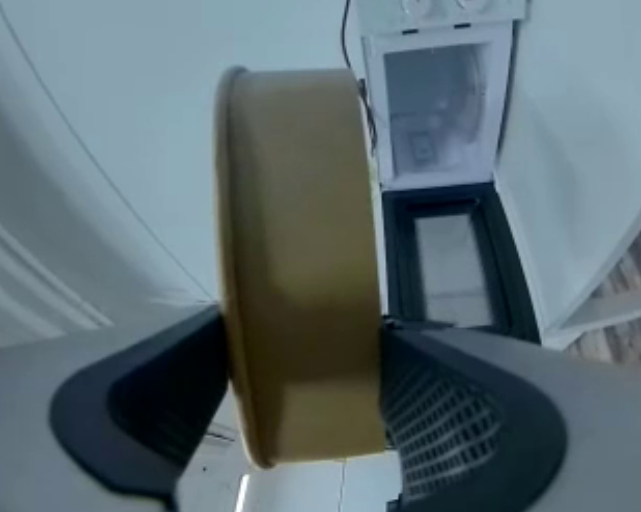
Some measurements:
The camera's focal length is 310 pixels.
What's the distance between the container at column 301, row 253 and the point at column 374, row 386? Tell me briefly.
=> Approximately 2.2 inches.
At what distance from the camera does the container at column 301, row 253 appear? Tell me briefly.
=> Looks like 4.1 inches.
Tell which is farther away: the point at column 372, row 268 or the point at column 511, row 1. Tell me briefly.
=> The point at column 511, row 1 lies farther out.
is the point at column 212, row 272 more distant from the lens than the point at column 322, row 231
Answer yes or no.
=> yes
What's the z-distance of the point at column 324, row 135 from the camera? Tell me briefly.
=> The depth is 3.8 inches.
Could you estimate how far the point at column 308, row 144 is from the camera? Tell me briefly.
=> Around 3.8 inches.
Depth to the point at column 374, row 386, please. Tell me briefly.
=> I'd say 4.6 inches.
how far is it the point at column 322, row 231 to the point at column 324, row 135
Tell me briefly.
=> Around 1.2 inches.
